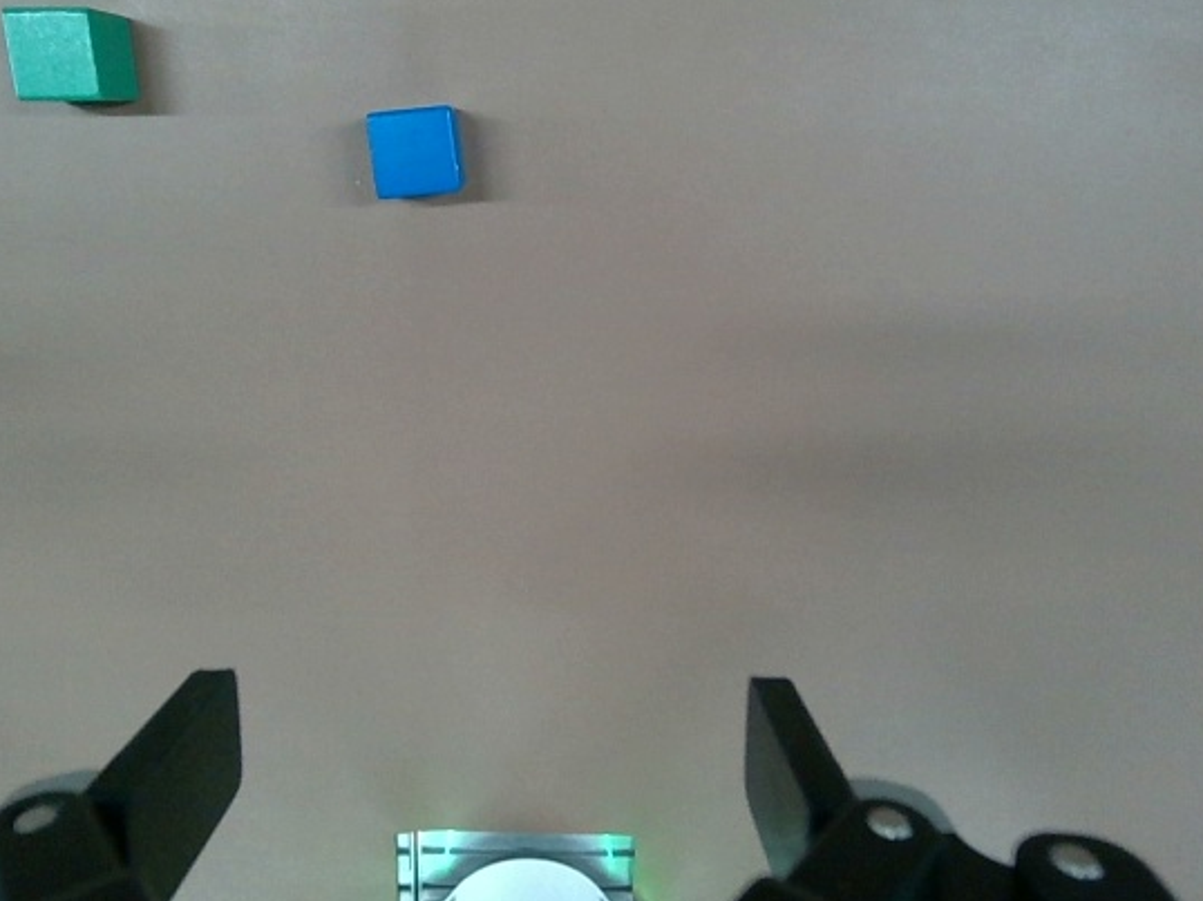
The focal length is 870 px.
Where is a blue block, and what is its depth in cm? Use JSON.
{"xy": [417, 164], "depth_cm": 50.5}
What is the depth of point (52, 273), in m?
0.574
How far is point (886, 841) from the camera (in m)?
0.101
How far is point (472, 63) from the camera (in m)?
0.540
